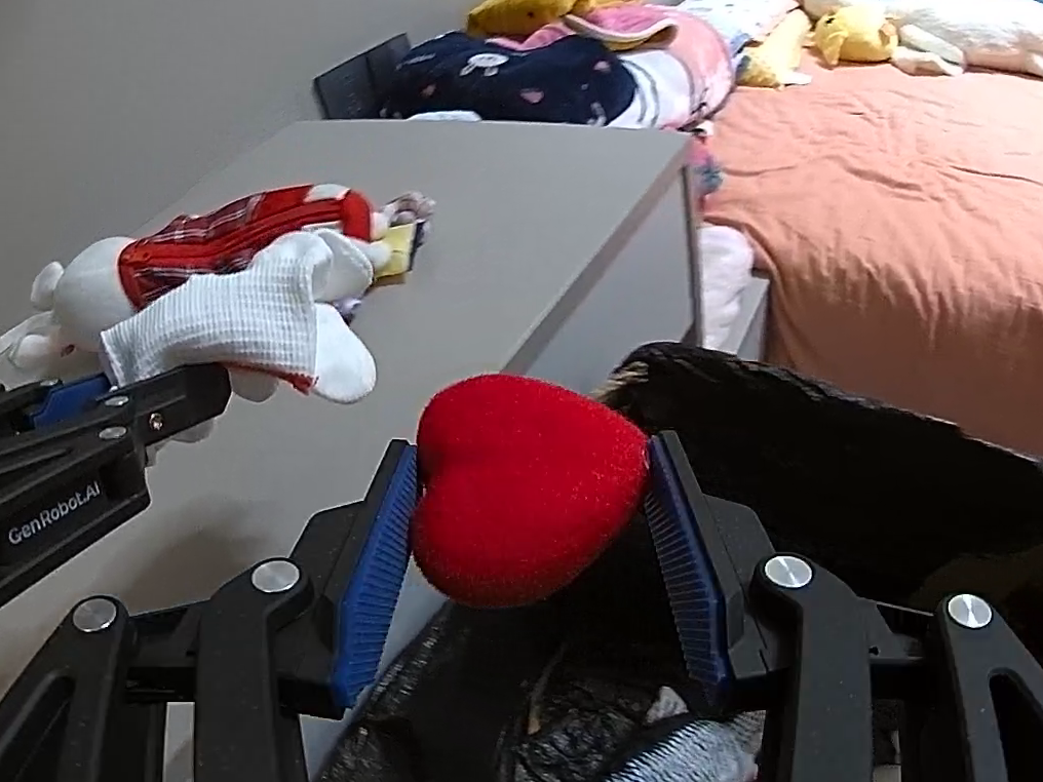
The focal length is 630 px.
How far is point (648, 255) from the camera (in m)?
0.435
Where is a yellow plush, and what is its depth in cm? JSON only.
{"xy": [853, 34], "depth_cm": 122.4}
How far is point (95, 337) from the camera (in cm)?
35.2
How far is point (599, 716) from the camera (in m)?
0.392
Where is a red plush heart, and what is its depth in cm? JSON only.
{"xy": [534, 474], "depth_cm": 10.8}
